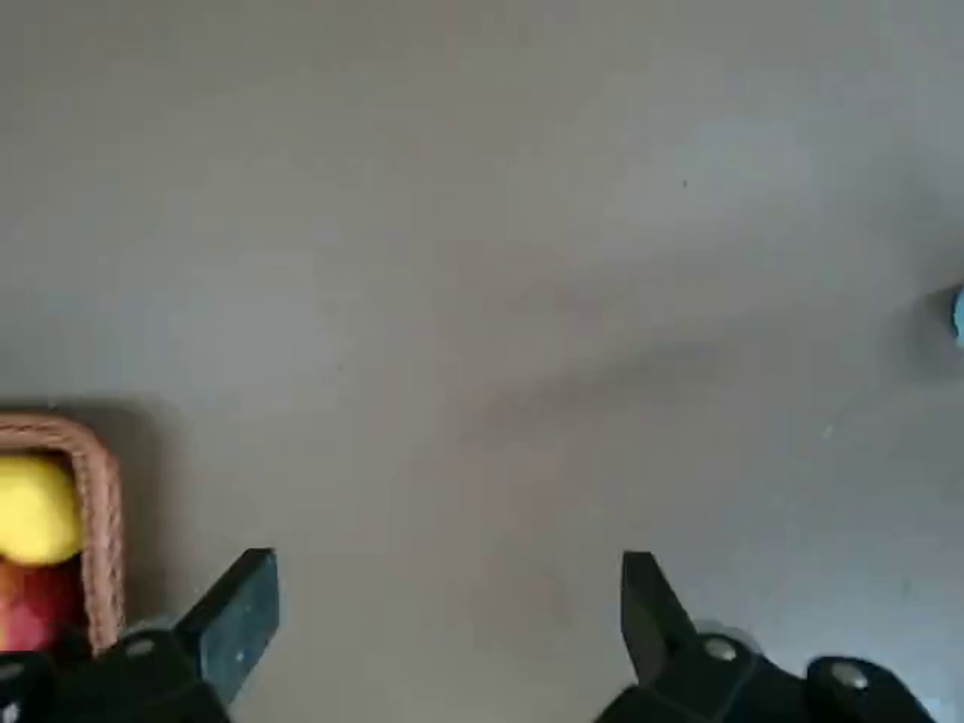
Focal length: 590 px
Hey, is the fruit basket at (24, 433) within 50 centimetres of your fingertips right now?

Yes

